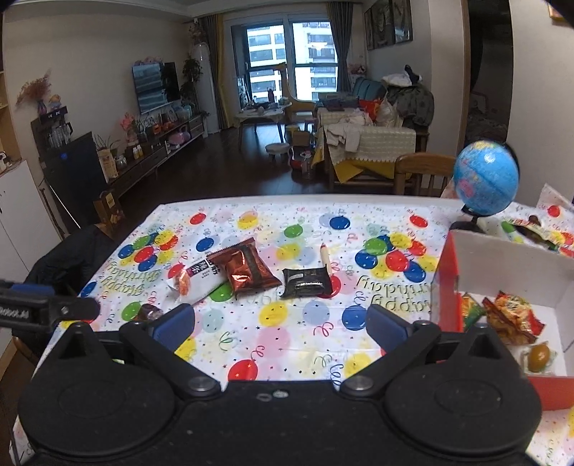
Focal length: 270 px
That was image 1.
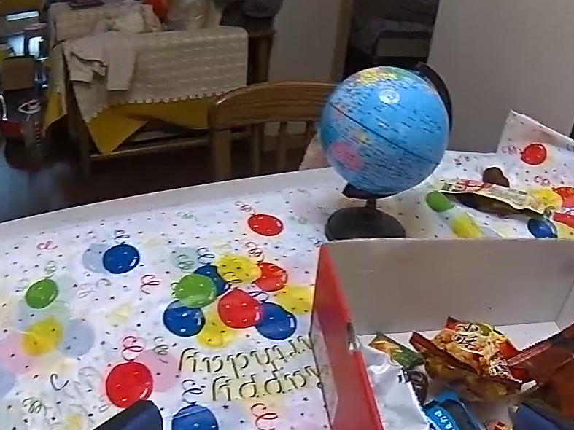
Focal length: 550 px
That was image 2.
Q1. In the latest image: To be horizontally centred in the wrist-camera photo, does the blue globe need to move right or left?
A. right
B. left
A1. B

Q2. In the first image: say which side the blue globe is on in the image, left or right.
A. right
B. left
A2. A

